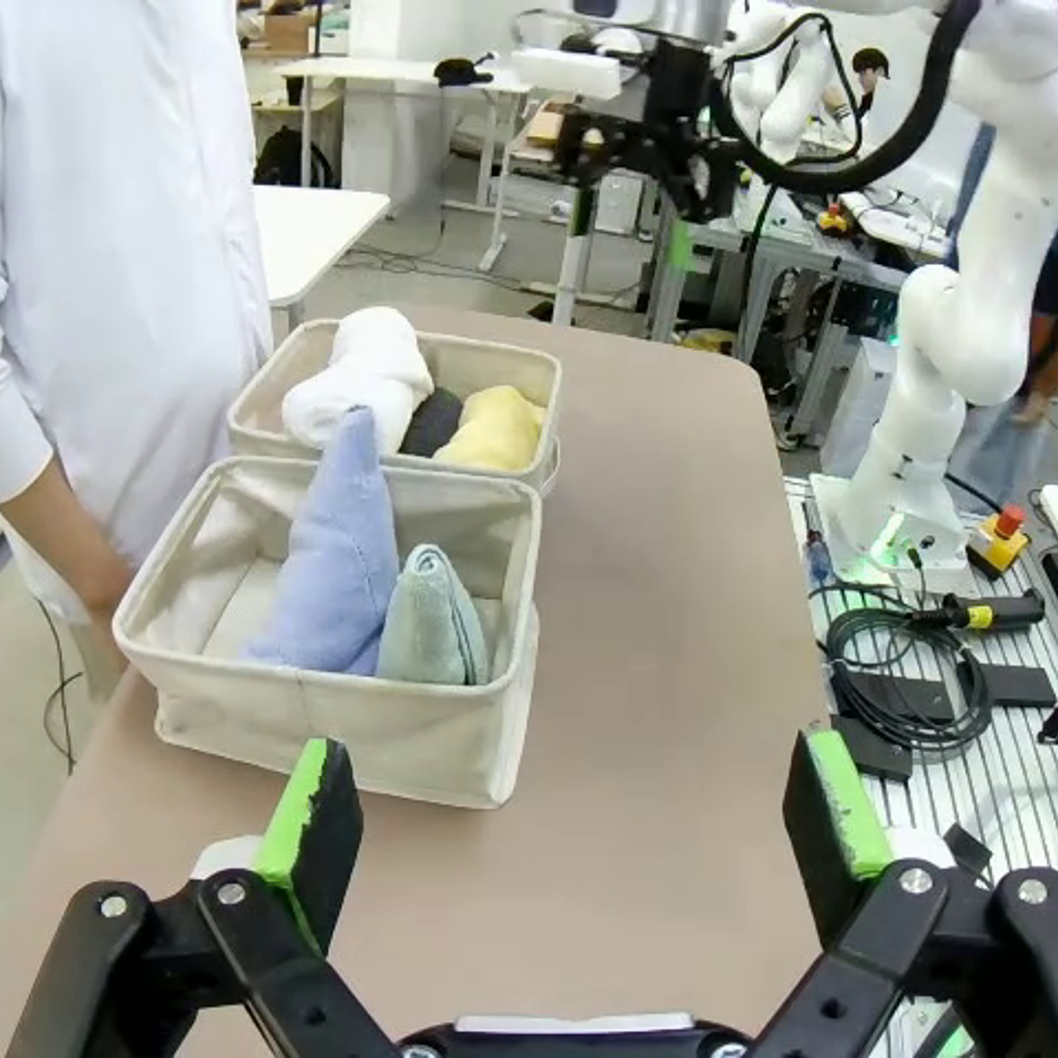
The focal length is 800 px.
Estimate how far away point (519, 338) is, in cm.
111.5
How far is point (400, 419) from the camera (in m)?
0.69
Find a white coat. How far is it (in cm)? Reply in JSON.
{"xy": [58, 252], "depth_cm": 51.2}
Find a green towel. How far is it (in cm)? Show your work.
Position in the image: (435, 644)
Opposite edges: (389, 614), (477, 614)
Apparent size = 477 - 389 = 88 px
True size ≈ 5.5 cm
Depth = focal length * true size / apparent size = 800 * 5.5 / 88 = 50.0 cm
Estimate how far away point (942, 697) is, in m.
0.88
